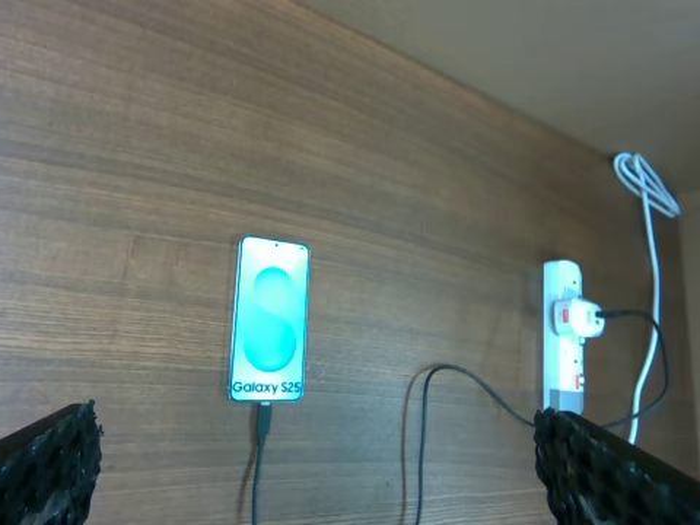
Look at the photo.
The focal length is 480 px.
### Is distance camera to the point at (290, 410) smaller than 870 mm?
Yes

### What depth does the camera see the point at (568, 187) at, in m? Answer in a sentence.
Seen from the camera, the point at (568, 187) lies at a depth of 0.741 m.

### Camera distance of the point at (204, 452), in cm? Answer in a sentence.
The range from the camera to the point at (204, 452) is 38.3 cm.

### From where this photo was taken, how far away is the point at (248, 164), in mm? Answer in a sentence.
The distance from the camera to the point at (248, 164) is 446 mm.

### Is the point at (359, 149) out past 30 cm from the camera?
Yes

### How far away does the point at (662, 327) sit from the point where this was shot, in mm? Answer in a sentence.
In camera coordinates, the point at (662, 327) has a depth of 839 mm.

